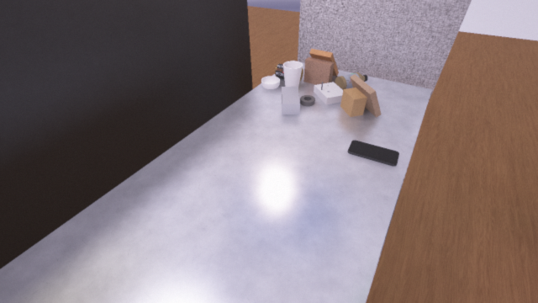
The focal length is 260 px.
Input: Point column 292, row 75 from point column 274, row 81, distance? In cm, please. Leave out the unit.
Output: 14.4
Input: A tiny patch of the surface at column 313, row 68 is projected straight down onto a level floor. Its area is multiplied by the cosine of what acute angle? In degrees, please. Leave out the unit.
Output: 90
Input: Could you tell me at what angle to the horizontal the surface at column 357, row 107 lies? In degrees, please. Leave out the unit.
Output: 90
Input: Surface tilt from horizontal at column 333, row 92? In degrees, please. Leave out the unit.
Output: 1
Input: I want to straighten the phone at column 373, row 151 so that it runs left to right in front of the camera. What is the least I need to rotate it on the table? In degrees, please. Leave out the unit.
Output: 27
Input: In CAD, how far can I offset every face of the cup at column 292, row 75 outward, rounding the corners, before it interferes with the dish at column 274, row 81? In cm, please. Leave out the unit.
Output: 2.5
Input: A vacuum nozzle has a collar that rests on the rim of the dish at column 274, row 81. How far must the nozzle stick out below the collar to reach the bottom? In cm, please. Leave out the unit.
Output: 2.4
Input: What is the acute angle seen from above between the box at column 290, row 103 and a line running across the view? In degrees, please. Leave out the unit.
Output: 88
